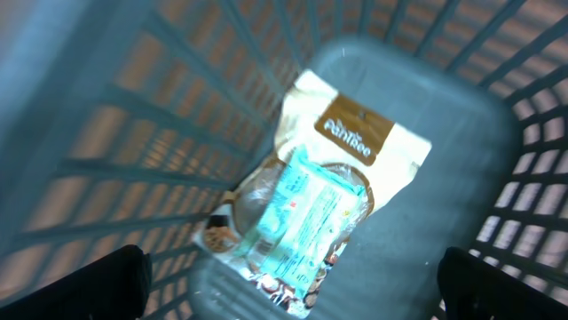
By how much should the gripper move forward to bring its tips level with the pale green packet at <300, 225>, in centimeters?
13.8 cm forward.
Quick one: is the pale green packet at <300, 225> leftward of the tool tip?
No
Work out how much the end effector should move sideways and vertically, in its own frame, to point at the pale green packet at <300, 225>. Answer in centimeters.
1.4 cm right, then 9.5 cm down.
